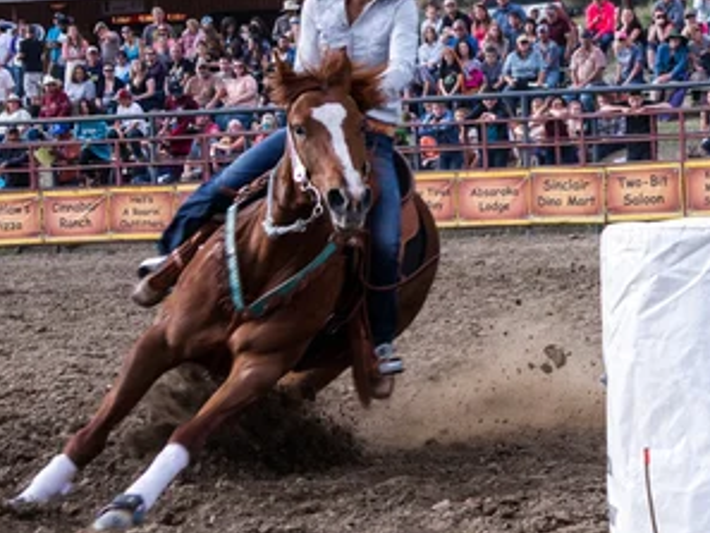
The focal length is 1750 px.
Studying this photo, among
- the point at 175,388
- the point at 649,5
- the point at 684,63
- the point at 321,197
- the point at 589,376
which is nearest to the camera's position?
the point at 321,197

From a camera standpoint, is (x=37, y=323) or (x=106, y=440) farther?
(x=37, y=323)

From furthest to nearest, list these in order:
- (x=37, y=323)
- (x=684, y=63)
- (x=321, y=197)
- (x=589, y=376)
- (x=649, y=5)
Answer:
(x=649, y=5), (x=684, y=63), (x=37, y=323), (x=589, y=376), (x=321, y=197)

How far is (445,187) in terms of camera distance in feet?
61.1

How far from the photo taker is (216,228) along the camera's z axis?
299 inches

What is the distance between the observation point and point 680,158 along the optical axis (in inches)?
701

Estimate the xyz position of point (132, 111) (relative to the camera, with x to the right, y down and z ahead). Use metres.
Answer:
(-2.64, -1.85, 20.95)

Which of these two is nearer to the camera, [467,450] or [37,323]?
[467,450]

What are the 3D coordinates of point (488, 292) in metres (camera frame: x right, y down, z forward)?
(1.00, 0.20, 13.11)

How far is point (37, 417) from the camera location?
8.73 meters

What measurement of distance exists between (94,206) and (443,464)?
1255 cm

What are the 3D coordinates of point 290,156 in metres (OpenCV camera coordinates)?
(-0.26, -0.44, 7.06)

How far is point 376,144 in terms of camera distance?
7.64m

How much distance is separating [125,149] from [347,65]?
14.1m

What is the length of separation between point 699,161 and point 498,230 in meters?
2.25

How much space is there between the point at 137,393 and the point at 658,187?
11557 millimetres

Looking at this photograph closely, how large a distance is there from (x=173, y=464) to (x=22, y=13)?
1167 inches

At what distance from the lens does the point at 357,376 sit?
303 inches

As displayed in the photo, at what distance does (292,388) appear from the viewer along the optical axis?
8.02 meters

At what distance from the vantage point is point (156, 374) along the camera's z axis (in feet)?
23.4

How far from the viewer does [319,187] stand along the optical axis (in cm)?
667

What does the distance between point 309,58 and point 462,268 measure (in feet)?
24.5

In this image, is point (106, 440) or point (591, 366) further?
point (591, 366)
